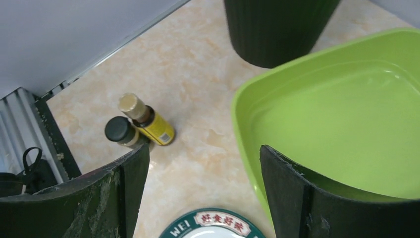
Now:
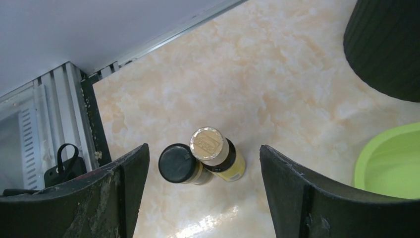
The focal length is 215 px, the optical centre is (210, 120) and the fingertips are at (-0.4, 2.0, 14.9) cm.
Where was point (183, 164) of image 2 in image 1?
[121, 127]
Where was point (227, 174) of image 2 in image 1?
[154, 130]
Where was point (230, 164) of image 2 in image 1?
[152, 120]
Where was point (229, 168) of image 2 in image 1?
[151, 124]
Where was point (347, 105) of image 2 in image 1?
[238, 78]
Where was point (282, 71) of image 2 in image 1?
[193, 64]
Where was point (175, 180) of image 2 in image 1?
[115, 139]
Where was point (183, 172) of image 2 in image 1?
[121, 132]
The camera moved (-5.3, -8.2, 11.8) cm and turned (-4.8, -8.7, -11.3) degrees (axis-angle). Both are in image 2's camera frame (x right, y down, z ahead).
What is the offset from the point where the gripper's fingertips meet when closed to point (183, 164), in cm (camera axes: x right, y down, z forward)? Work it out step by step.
Same point in image 1: (121, 127)
Lens distortion: small
With the camera's turn undone = (121, 127) rotated by (4.8, 8.7, 11.3) degrees = (159, 95)
Shift in y = 95 - 164 = -69 px
Pixels from centre = 95 - 120 = -25 px
Depth = (focal length * move down - pixels from centre * move ahead) / shift = (215 * (-8.2) - (-25) * 11.8) / (-69) = (-1763 - (-295)) / (-69) = -1468 / (-69) = 21.3 cm
Right of the camera = (x - centre x) * depth / focal length = (183 - 210) * 21.3 / 215 = -2.7 cm
Down from the camera = (y - centre y) * depth / focal length = (164 - 120) * 21.3 / 215 = 4.4 cm
From the fingertips = (right, down, depth) - fingertips = (-2.7, 4.4, 21.3) - (-0.4, 2.0, 14.9) = (-2.3, 2.4, 6.4) cm
Between the fingers? no
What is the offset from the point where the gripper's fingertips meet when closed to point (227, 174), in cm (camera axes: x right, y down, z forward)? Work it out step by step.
Same point in image 1: (154, 130)
Lens distortion: small
With the camera's turn undone = (154, 130) rotated by (4.8, 8.7, 11.3) degrees = (188, 104)
Shift in y = 104 - 174 = -70 px
Pixels from centre = 104 - 120 = -16 px
Depth = (focal length * move down - pixels from centre * move ahead) / shift = (215 * (-8.2) - (-16) * 11.8) / (-70) = (-1763 - (-188.8)) / (-70) = -1574.2 / (-70) = 22.5 cm
Right of the camera = (x - centre x) * depth / focal length = (227 - 210) * 22.5 / 215 = 1.8 cm
Down from the camera = (y - centre y) * depth / focal length = (174 - 120) * 22.5 / 215 = 5.7 cm
From the fingertips = (right, down, depth) - fingertips = (1.8, 5.7, 22.5) - (-0.4, 2.0, 14.9) = (2.2, 3.7, 7.6) cm
Between the fingers? no
